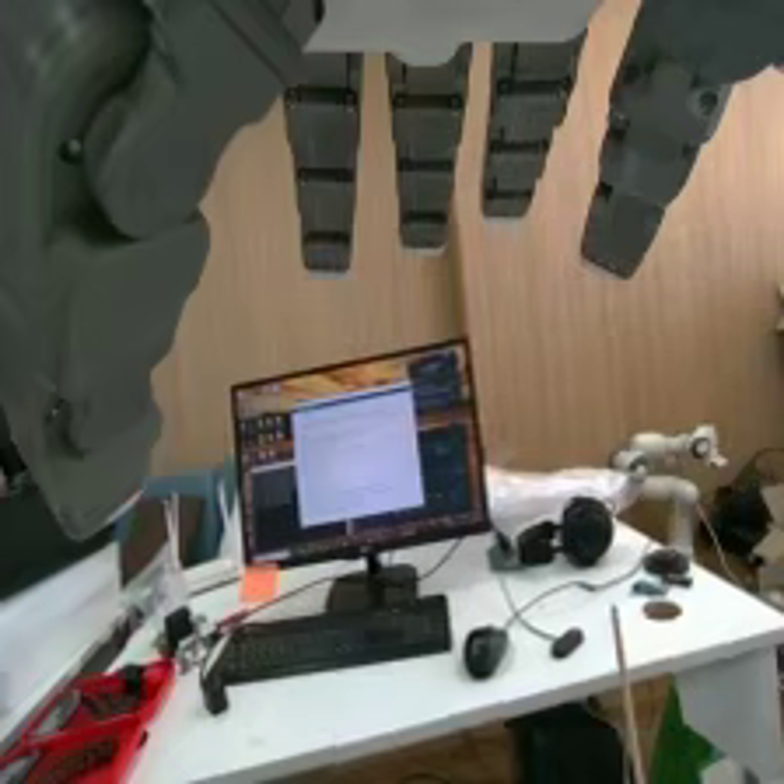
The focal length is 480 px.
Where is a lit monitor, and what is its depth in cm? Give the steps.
Location: (358, 453)
Endpoints: (242, 488), (479, 463)
Apparent size = √((479 - 242)² + (488 - 463)²) = 238 px
Real size ≈ 51.4 cm
Distance from the camera = focal length × real size / apparent size = 480 × 51.4 / 238 = 103.7 cm
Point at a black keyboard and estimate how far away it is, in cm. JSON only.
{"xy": [334, 642], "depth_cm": 86.7}
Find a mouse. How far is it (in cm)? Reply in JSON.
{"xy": [484, 652], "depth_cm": 73.7}
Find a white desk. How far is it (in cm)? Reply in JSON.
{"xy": [316, 726], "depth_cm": 69.7}
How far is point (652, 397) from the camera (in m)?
2.72
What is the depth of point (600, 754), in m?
1.01
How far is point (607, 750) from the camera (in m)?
1.01
